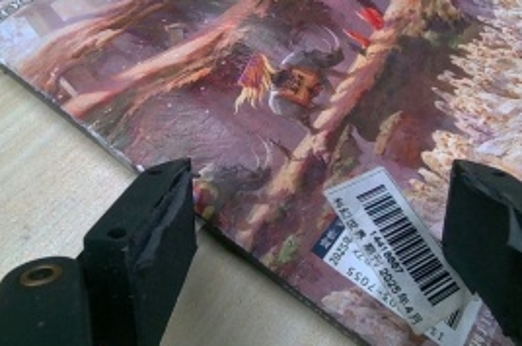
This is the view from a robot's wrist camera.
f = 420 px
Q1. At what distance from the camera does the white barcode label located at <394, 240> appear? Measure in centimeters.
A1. That's 11.0 cm.

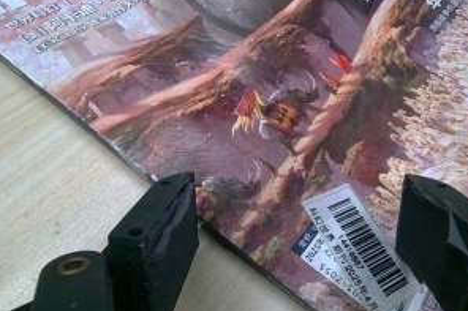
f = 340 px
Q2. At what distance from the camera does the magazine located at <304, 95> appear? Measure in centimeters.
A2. That's 14.1 cm.

